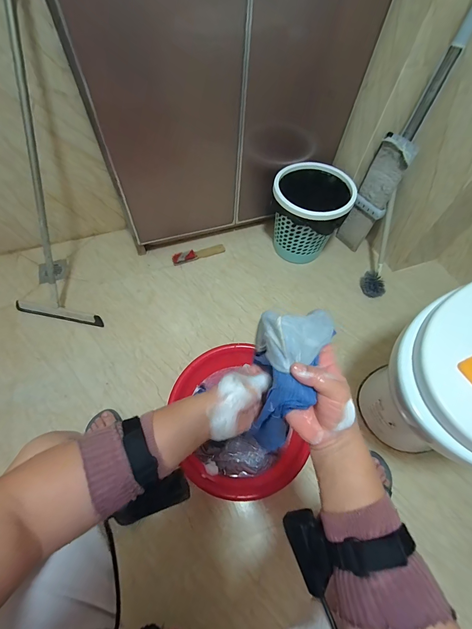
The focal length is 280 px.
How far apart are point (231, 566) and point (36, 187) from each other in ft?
3.494

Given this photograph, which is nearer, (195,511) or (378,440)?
(195,511)

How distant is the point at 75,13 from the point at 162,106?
0.972 feet

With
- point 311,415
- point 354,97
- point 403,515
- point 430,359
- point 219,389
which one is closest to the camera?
point 311,415

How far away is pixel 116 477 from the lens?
0.291 metres

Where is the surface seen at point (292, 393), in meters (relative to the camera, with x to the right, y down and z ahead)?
(0.062, 0.087, 0.308)

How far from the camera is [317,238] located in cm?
95.7

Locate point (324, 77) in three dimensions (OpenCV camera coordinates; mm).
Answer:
(410, -1104, 1293)

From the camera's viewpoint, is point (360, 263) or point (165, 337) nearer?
point (165, 337)

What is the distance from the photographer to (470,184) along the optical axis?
0.761m

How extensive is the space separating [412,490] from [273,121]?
166.7 cm

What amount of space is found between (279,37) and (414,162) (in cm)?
90.7

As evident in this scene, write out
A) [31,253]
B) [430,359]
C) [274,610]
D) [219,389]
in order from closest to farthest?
1. [219,389]
2. [430,359]
3. [274,610]
4. [31,253]

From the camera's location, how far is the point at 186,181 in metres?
1.007

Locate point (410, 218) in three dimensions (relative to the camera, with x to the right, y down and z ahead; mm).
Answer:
(588, -323, 941)

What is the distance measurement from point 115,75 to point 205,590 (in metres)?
1.218

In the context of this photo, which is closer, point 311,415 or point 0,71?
point 311,415

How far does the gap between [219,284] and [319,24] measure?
46.80 inches

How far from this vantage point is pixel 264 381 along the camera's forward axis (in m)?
0.375

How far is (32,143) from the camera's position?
0.694 meters

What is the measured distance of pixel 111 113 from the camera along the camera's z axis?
0.708m

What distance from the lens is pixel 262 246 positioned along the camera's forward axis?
1167 mm

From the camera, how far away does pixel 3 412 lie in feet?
2.703
